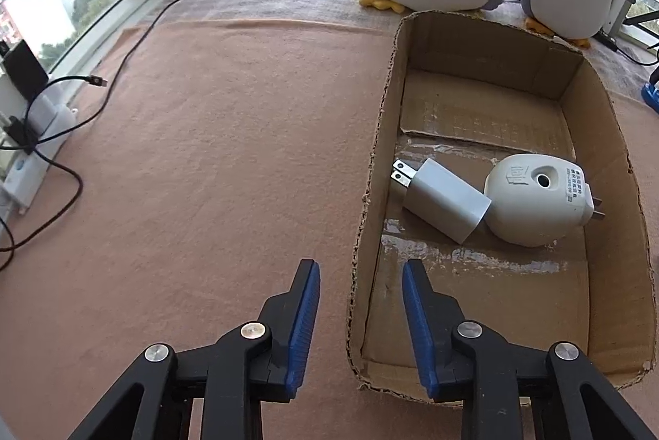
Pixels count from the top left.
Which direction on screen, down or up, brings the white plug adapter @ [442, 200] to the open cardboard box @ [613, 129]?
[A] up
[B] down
[A] up
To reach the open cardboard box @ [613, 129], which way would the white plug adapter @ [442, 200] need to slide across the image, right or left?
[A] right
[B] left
[A] right
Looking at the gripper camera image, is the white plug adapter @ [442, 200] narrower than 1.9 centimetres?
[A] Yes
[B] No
[B] No
